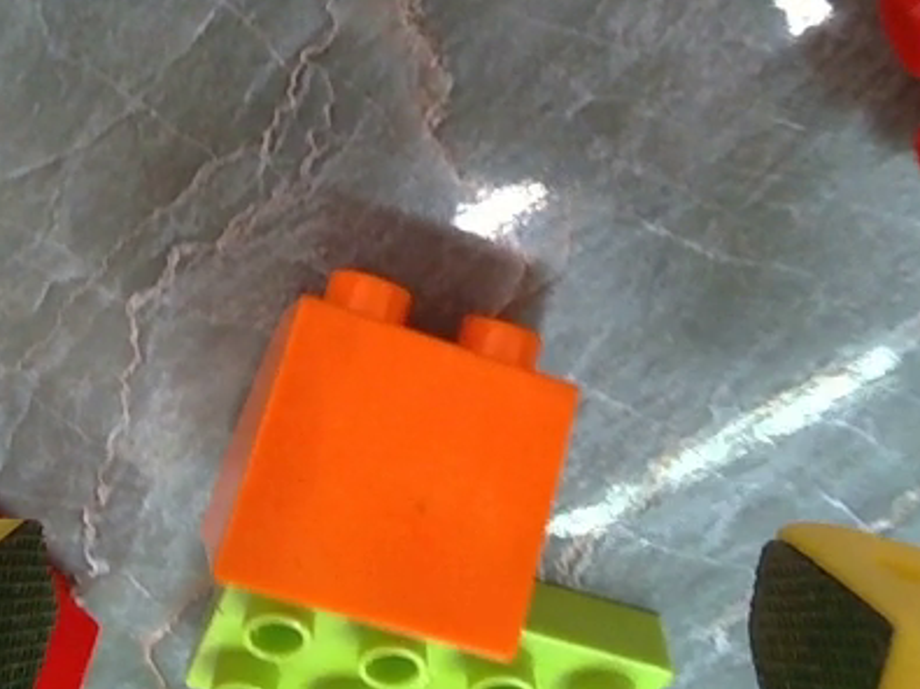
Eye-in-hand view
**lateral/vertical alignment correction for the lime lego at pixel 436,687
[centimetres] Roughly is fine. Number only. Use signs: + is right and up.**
+1, -4

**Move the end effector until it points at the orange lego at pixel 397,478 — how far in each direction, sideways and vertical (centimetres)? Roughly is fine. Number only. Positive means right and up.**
+0, +1

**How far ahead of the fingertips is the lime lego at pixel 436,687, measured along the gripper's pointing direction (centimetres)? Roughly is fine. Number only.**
2

